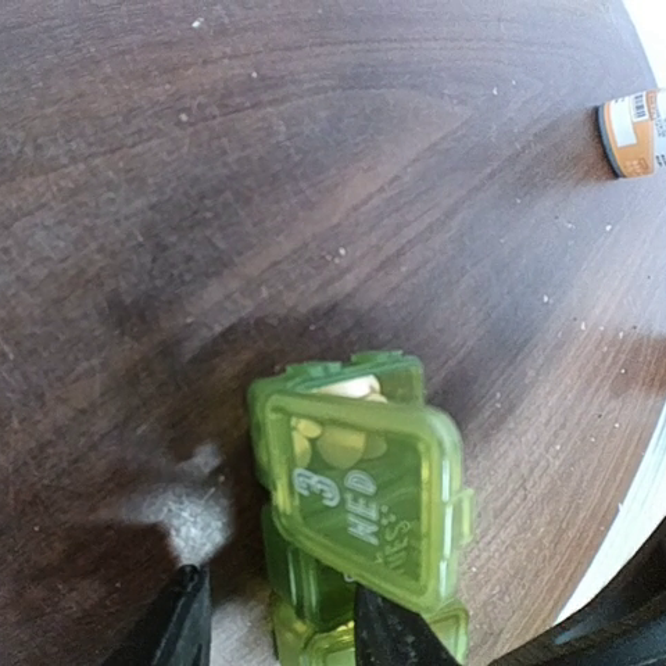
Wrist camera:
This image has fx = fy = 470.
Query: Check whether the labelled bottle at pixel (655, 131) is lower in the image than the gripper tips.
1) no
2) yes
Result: 1)
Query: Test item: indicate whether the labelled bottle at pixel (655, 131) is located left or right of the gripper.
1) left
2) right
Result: 2)
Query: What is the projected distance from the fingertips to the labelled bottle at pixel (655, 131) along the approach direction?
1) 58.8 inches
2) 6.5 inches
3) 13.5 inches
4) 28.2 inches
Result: 2)
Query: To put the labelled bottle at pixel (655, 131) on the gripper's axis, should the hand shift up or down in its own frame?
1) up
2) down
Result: 1)
